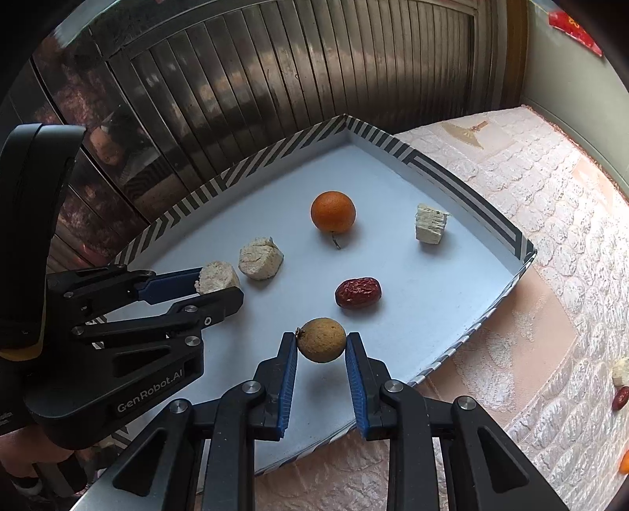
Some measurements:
Horizontal move in the image needed to bring the pale cube at pixel (432,229) to the round brown fruit at pixel (322,340): left.
Along the image's vertical axis, the pale cube at pixel (432,229) is displaced from the round brown fruit at pixel (322,340) in this direction: up.
